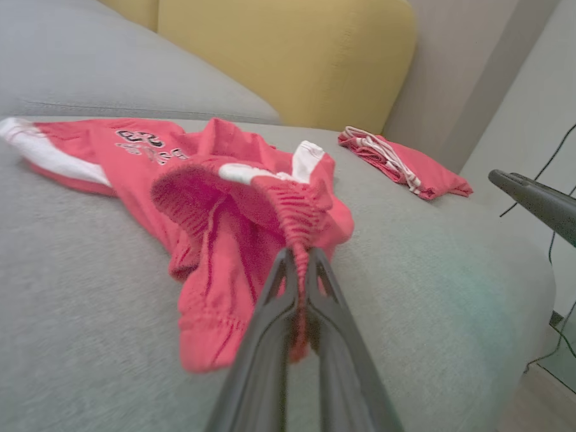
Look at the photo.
how far pixel (11,248) from pixel (279,98)
Measure in m. Approx. 0.771 metres.
If you measured from the camera, would pixel (503,264) or pixel (414,277) be closer? Pixel (414,277).
How long would a straight line from pixel (414,277) to pixel (459,280) be, in m? Approx. 0.064 metres.
For pixel (172,290) and pixel (459,280), whose distance to the camera is larger? Pixel (459,280).
Can you tell me whether pixel (93,406) or pixel (279,98) is closer to the camera? Pixel (93,406).
Does pixel (11,248) lie beyond 0.33 metres of the camera? No.
Kindly provide the distance between pixel (172,290) and pixel (503,264). Measure in m. Approx. 0.382 metres.
